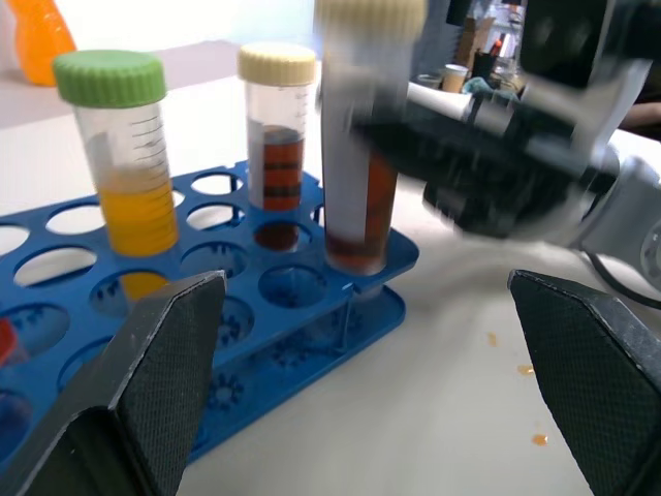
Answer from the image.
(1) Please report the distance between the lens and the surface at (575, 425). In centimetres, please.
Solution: approximately 7.5 cm
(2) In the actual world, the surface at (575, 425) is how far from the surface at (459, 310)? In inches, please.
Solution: approximately 6.2 in
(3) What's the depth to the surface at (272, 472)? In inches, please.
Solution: approximately 5.9 in
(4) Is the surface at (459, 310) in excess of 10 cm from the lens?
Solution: yes
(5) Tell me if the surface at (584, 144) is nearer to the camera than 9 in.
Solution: yes
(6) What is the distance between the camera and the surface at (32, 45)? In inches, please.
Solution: approximately 18.5 in
